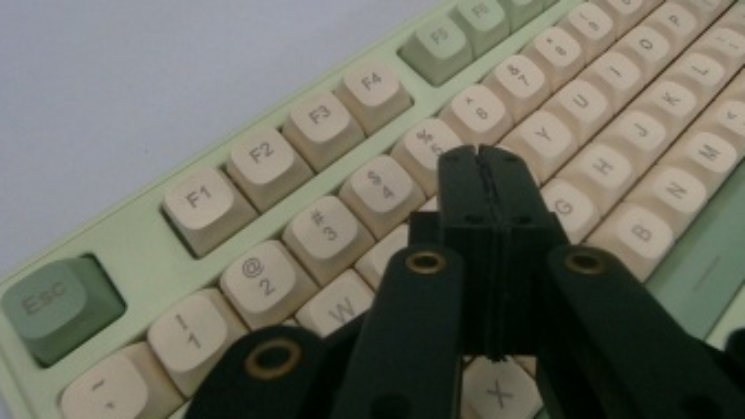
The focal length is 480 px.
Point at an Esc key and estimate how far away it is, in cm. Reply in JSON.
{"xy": [58, 298], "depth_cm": 10.6}
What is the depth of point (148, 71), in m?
0.194
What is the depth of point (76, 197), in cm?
16.3
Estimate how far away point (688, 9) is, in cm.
17.6
